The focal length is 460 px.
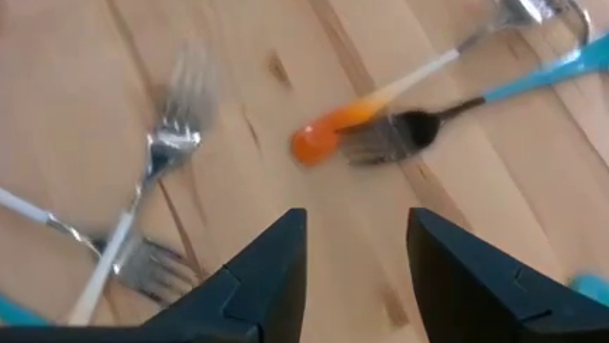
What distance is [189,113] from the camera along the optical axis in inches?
10.08

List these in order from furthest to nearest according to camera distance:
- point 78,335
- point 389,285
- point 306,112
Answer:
point 306,112, point 389,285, point 78,335

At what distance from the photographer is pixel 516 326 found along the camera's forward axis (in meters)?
0.061

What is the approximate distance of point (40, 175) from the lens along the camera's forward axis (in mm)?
246

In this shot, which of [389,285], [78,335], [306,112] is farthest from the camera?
[306,112]

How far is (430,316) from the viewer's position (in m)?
0.094

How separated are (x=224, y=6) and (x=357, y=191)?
136 mm

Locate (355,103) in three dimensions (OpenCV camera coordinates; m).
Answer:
(0.029, -0.038, 0.255)

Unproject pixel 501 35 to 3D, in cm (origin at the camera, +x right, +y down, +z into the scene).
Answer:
(12.1, -8.3, 27.4)

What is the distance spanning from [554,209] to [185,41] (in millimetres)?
230

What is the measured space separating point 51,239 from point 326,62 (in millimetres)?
174

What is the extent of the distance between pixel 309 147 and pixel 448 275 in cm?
17.1

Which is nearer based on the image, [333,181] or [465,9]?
[333,181]

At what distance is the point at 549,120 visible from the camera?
26.1cm

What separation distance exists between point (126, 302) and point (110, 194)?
5.6 cm

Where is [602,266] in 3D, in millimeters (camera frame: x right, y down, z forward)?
(160, 51, 240)

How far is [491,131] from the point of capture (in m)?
0.258

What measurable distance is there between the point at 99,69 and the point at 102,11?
0.125 ft

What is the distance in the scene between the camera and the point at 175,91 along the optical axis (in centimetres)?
26.0

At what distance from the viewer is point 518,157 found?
0.836 ft

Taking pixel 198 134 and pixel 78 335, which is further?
pixel 198 134

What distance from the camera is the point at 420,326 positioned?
0.232 metres

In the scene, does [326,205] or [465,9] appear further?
[465,9]
